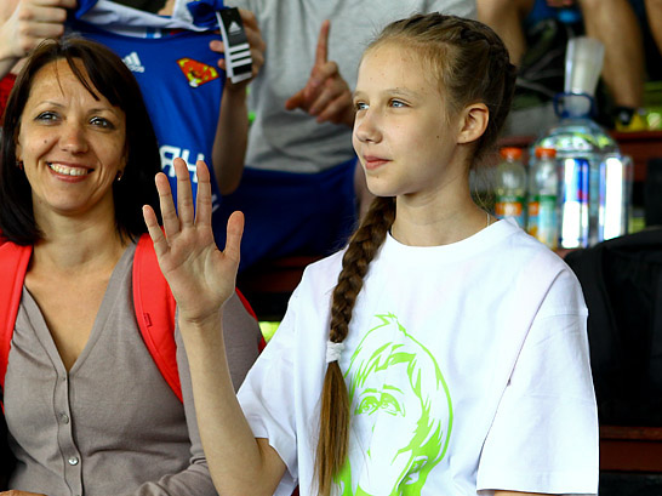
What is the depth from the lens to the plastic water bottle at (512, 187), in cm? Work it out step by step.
Edge pixels: (511, 147), (509, 220)
Actual size across the line of sight ≈ 10.4 cm
Apparent size = √((511 - 509)² + (220 - 147)²) = 73 px
Focal length ≈ 4480 px
Distance = focal length × actual size / apparent size = 4480 × 10.4 / 73 = 638.2 cm
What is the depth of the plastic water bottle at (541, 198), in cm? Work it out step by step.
Edge pixels: (543, 147), (543, 243)
Actual size across the line of sight ≈ 13.5 cm
Apparent size = 243 - 147 = 96 px
Distance = focal length × actual size / apparent size = 4480 × 13.5 / 96 = 630.0 cm
